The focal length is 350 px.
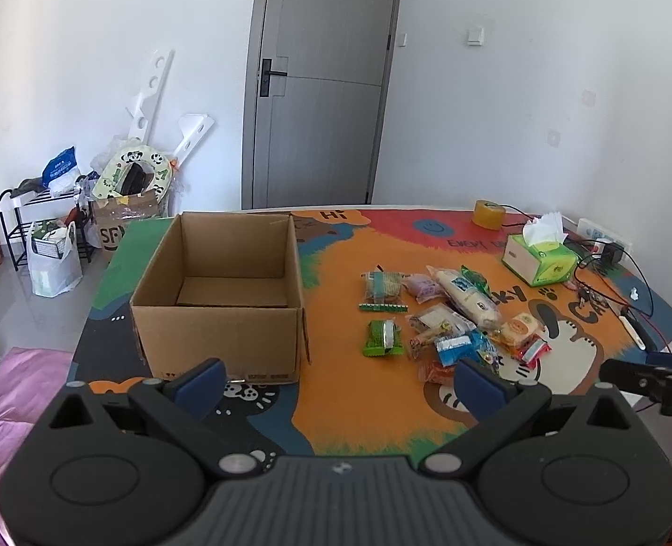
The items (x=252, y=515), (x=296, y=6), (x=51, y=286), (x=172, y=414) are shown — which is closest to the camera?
(x=252, y=515)

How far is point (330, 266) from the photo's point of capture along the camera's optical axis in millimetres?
544

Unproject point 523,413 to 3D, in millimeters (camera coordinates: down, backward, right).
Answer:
(35, -74, 47)

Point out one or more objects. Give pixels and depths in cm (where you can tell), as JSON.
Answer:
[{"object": "yellow tape roll", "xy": [488, 214], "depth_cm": 76.6}, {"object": "colourful cartoon table mat", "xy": [344, 410], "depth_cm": 31.5}, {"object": "green tissue box", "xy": [540, 260], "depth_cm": 52.8}, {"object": "rack", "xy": [21, 230]}, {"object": "charger", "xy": [610, 255], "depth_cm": 67.7}]

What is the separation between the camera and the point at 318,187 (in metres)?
2.191

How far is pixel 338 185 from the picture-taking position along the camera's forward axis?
2232mm

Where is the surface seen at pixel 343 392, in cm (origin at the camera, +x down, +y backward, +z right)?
(11.9, -33.4, 0.7)

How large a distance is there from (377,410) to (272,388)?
10.4cm

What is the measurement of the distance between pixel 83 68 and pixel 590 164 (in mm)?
2359

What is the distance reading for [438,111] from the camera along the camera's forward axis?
151.4cm

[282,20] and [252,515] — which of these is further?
[282,20]

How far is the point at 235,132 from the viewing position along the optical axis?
1.829 meters

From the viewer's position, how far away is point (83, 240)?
5.429ft

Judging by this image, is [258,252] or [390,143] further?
[390,143]

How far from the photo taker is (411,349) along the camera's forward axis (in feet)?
1.247

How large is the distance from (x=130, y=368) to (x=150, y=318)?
0.106 metres

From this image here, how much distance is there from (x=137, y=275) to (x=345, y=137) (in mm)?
1852

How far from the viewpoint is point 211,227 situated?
1.414 ft
